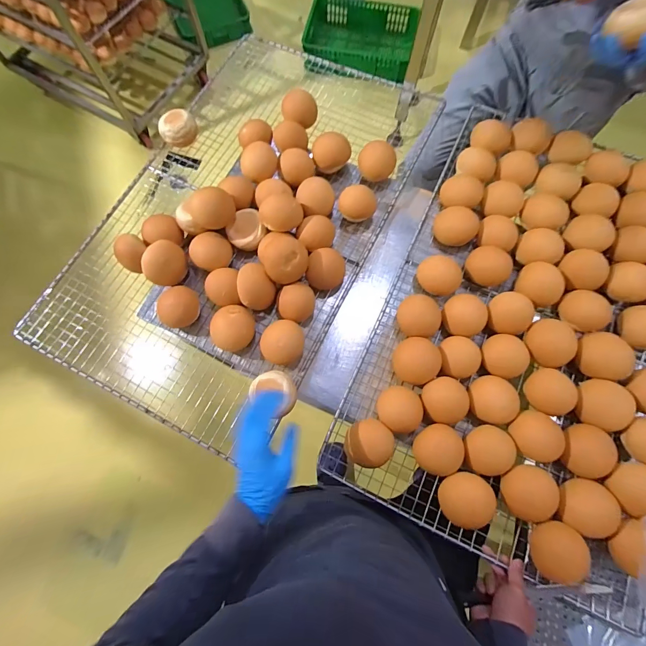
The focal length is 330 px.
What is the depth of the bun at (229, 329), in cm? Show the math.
Opposite edges: (233, 304), (233, 353)
Actual size ≈ 9.0 cm
Apparent size = 353 − 304 = 49 px
Distance = focal length × actual size ÷ apparent size = 330 × 9.0 ÷ 49 = 60.6 cm
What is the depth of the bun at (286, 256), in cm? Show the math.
Opposite edges: (283, 233), (283, 285)
Actual size ≈ 9.2 cm
Apparent size = 285 − 233 = 52 px
Distance = focal length × actual size ÷ apparent size = 330 × 9.2 ÷ 52 = 58.4 cm
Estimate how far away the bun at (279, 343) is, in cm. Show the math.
Opposite edges: (283, 319), (283, 367)
Actual size ≈ 8.7 cm
Apparent size = 367 − 319 = 48 px
Distance = focal length × actual size ÷ apparent size = 330 × 8.7 ÷ 48 = 59.8 cm
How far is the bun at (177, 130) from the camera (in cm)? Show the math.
Opposite edges: (157, 128), (198, 128)
Actual size ≈ 8.9 cm
Apparent size = 198 − 157 = 41 px
Distance = focal length × actual size ÷ apparent size = 330 × 8.9 ÷ 41 = 71.6 cm
